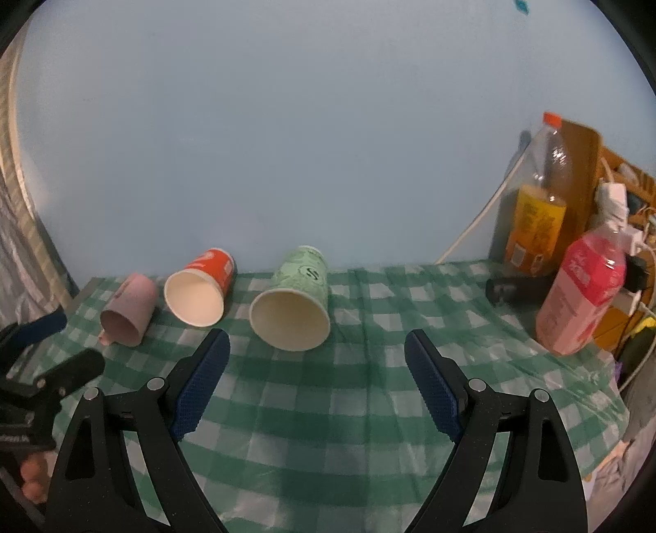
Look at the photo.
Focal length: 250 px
Which is at less depth: pixel (196, 102) or the red cup?
=> Pixel (196, 102).
